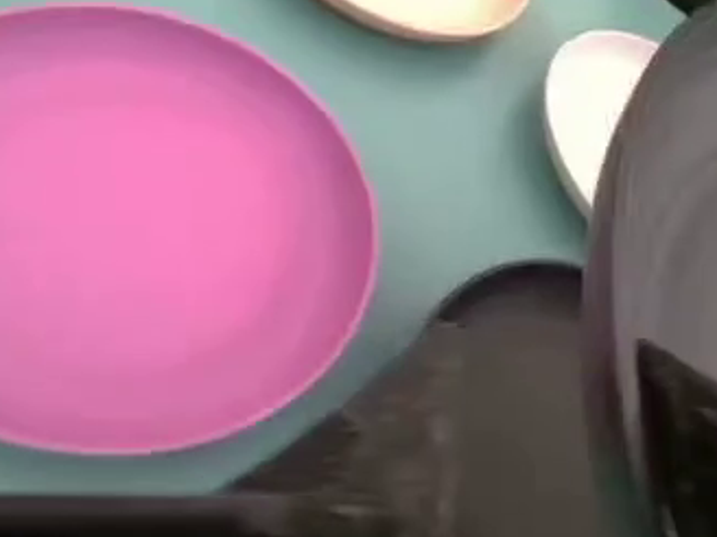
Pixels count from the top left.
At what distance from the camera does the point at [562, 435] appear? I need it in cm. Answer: 33.7 cm
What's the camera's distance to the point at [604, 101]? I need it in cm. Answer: 45.3 cm
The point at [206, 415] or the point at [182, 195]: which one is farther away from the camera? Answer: The point at [182, 195]
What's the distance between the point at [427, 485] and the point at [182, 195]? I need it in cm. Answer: 26.2 cm
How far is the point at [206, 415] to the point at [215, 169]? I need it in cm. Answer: 11.5 cm
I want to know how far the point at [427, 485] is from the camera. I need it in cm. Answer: 8.0 cm
